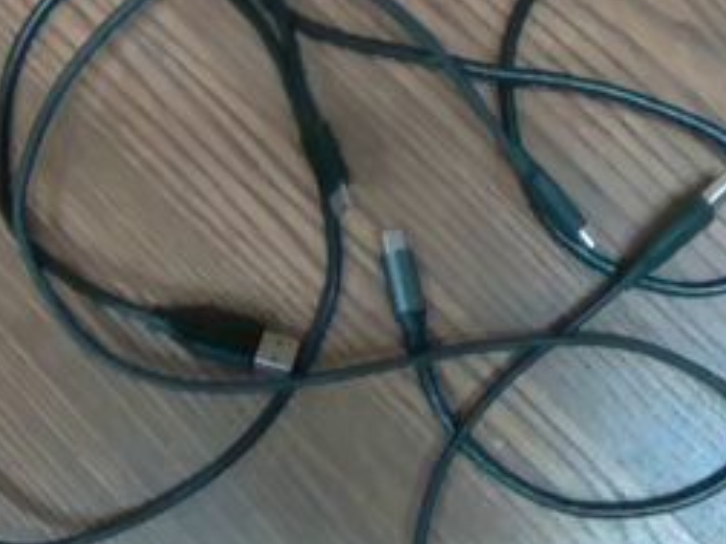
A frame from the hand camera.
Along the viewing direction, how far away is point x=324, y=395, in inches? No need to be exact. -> 12 inches
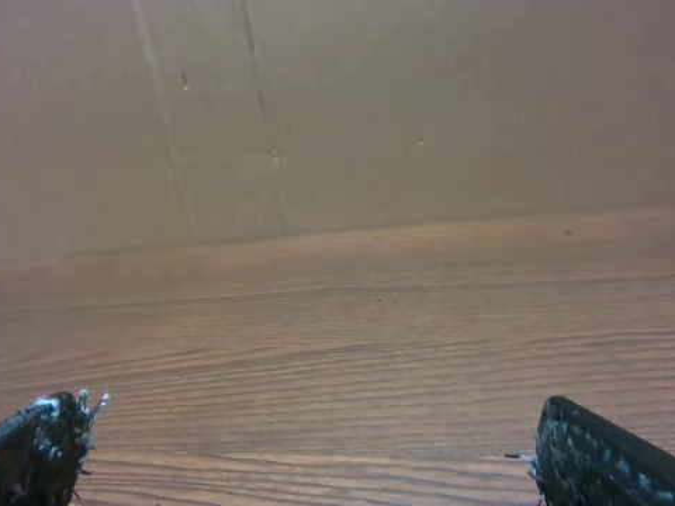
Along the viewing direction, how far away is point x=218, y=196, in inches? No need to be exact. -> 25 inches
